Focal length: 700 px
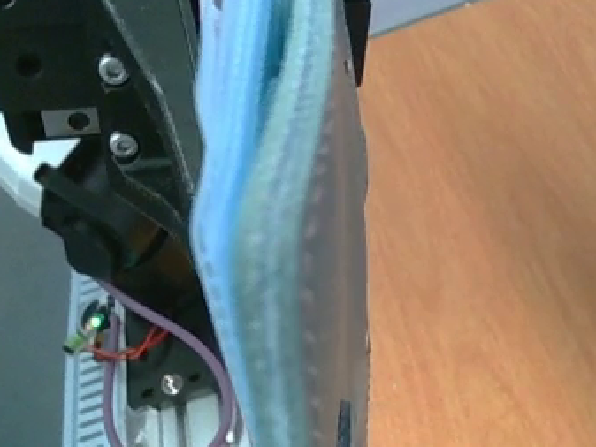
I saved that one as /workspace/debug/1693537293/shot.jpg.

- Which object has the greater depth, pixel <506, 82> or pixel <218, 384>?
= pixel <506, 82>
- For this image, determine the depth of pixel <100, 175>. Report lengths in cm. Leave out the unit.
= 41.9
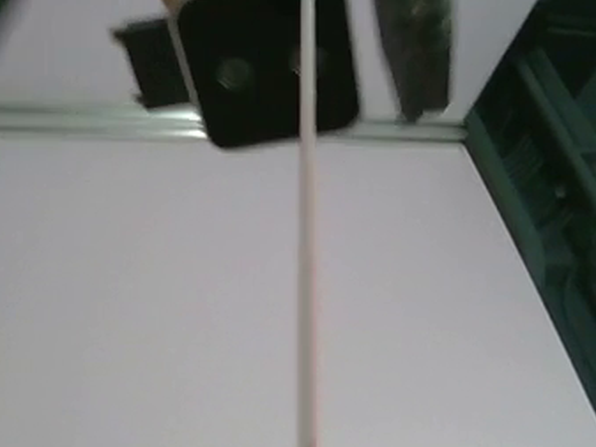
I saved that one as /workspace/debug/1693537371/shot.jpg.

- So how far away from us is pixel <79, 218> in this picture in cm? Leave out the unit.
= 71.7
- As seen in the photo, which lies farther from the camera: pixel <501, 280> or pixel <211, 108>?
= pixel <501, 280>
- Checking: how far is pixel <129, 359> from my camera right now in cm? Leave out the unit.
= 62.9
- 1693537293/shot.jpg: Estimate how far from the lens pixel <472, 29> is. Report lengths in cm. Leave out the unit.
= 64.6
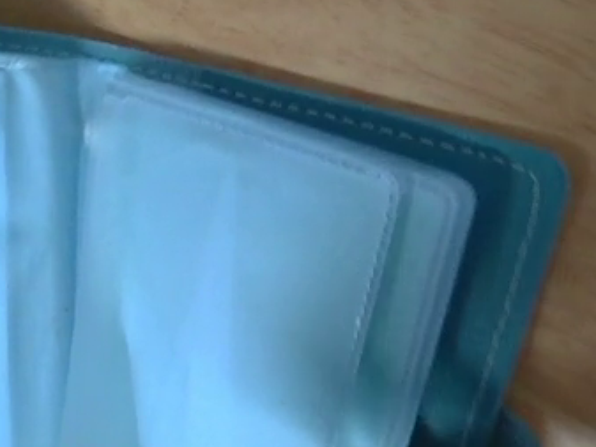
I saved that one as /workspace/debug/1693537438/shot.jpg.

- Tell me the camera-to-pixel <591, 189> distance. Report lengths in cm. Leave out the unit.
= 9.3
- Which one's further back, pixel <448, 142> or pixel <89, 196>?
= pixel <89, 196>
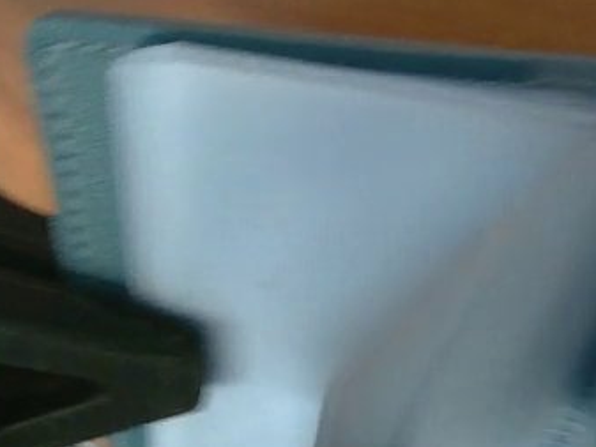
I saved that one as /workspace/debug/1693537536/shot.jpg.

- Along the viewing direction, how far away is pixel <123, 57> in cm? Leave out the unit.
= 7.7
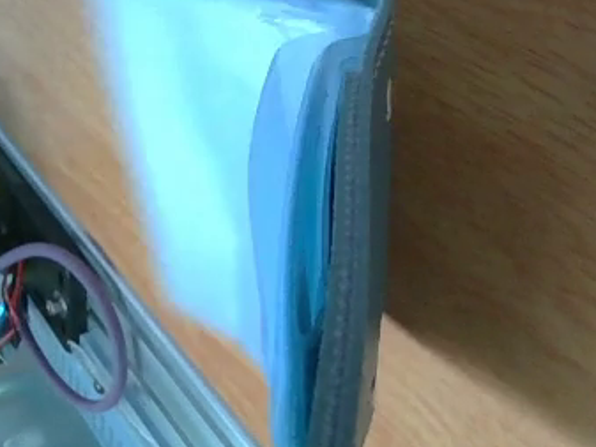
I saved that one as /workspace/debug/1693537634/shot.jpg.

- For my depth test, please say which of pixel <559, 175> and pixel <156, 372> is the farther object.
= pixel <156, 372>
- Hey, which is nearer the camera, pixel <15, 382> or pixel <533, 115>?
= pixel <533, 115>
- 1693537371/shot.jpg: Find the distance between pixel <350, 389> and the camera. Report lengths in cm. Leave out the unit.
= 66.2
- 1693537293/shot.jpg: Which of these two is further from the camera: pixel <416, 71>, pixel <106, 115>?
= pixel <416, 71>
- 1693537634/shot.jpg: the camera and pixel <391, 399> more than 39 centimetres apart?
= No.
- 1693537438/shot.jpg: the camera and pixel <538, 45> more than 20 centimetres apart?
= No.
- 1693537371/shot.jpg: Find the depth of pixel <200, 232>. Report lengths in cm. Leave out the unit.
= 73.9
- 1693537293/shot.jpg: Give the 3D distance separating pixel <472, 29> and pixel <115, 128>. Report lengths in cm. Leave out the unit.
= 53.6
